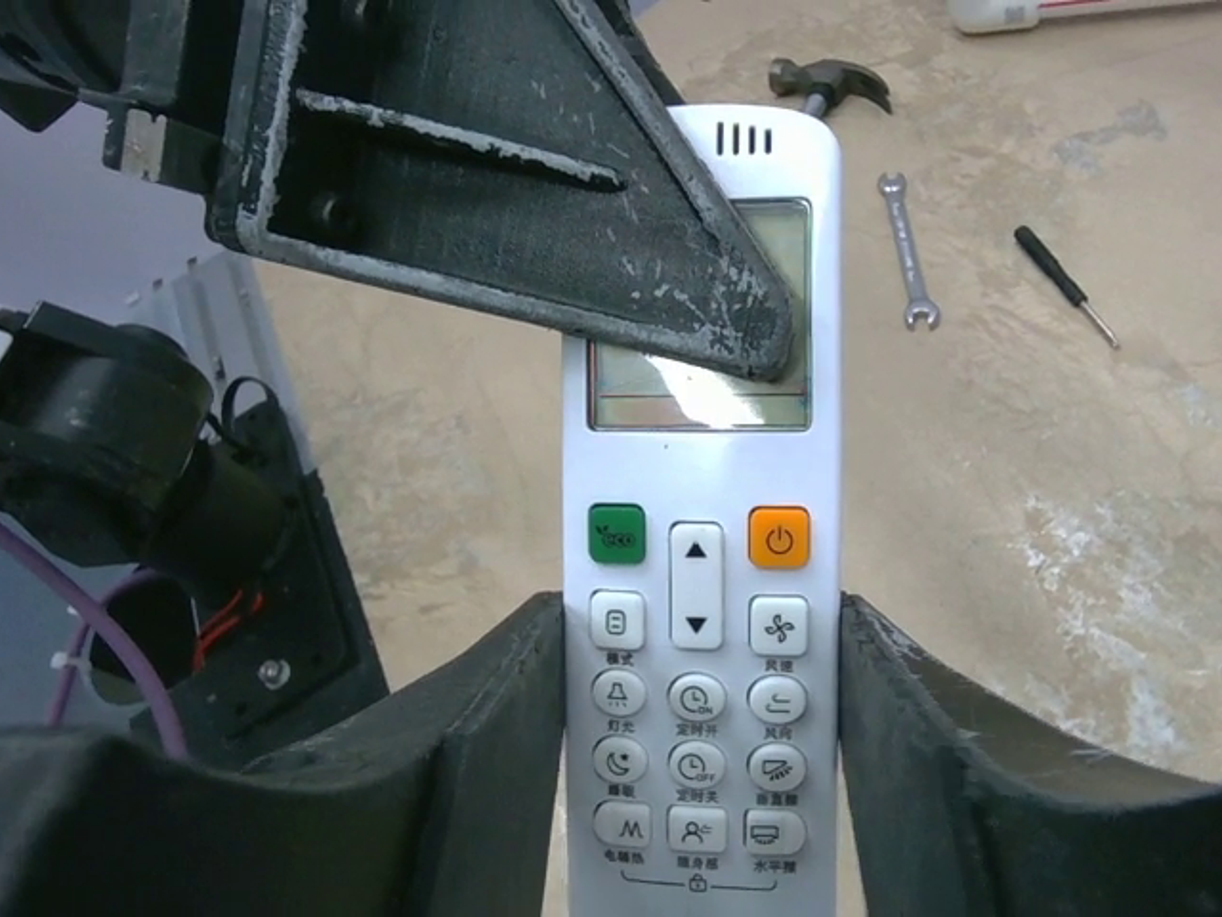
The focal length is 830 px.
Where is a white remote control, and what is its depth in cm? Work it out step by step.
Location: (703, 453)
Opposite edges: (564, 511), (841, 511)
Span in the image = 841 - 564 = 277 px
Real span ~ 4.4 cm
Depth = focal length * real span / span in the image = 830 * 4.4 / 277 = 13.2 cm
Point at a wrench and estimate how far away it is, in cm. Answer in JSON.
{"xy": [923, 310], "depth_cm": 38.9}
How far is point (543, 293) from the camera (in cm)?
12.6
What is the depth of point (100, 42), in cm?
14.5
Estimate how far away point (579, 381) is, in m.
0.132
